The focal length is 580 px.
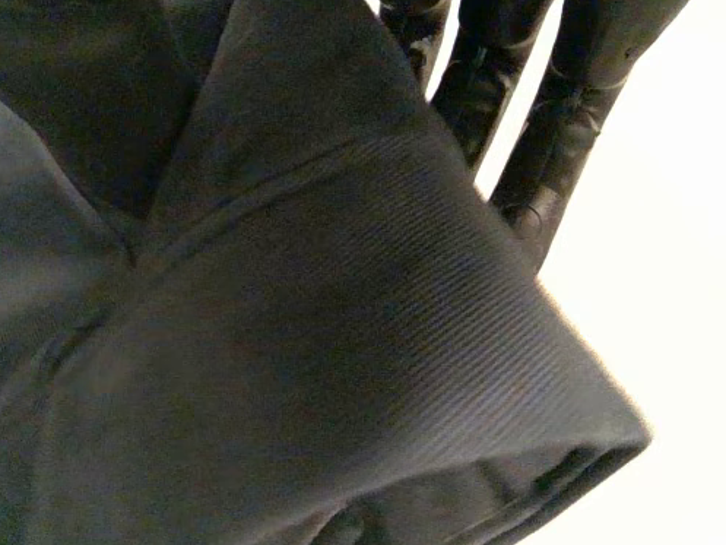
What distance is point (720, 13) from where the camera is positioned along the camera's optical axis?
0.600m

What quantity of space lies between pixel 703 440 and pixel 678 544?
0.094 m

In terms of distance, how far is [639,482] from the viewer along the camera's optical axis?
545 mm

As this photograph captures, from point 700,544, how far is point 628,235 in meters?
0.287

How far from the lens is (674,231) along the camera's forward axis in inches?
22.76

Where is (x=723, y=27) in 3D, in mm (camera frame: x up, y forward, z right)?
(248, 597, 363)

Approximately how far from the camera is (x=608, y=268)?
0.596 metres

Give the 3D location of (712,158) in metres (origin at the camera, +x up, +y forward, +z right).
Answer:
(0.111, 0.577, 0.340)

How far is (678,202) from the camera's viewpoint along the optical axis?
1.908 ft

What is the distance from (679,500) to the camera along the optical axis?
1.739ft

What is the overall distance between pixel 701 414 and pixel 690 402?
0.013m

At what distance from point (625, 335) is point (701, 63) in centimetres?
28.6

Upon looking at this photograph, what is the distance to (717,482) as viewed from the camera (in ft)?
1.711

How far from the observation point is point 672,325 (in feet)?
1.842

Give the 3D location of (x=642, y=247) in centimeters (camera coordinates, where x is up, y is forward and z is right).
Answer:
(2.5, 58.7, 27.7)

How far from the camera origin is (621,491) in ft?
1.801
